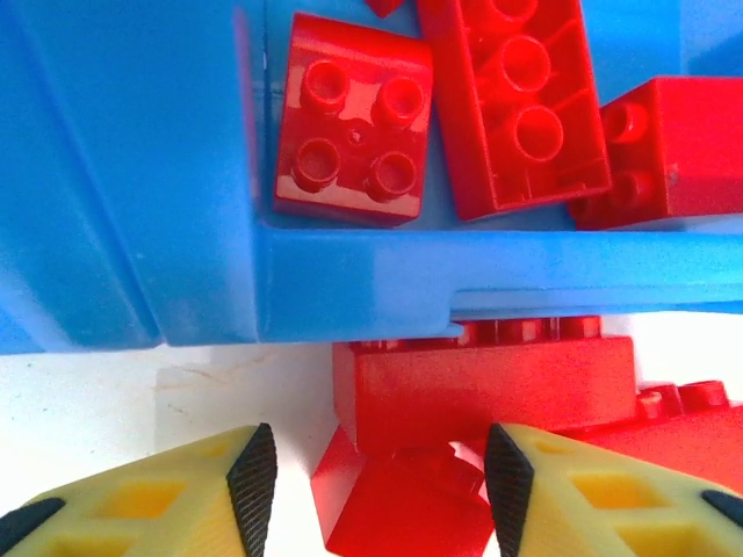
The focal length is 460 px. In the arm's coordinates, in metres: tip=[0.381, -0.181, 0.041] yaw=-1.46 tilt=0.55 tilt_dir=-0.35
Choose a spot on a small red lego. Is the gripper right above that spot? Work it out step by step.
Small red lego: at (356, 105)
Going straight down, the gripper lands at: (379, 447)
Gap right in the image ≈ -0.004 m
Gap up in the image ≈ 0.072 m
Image right, in the arm's axes = (cos(yaw), sin(yaw)) = (cos(-1.46), sin(-1.46)) = (0.111, -0.994)
Image up, in the arm's axes = (-sin(yaw), cos(yaw)) = (0.994, 0.111)
Move = gap right × image right + gap up × image up = -0.004 × (0.111, -0.994) + 0.072 × (0.994, 0.111) = (0.071, 0.012) m
Target = tip + move = (0.381, -0.181) + (0.071, 0.012) = (0.452, -0.169) m
Distance to move = √(0.071² + 0.012²) = 0.072 m
Lined up (within 0.02 m)? 0.072 ≥ 0.02, so no
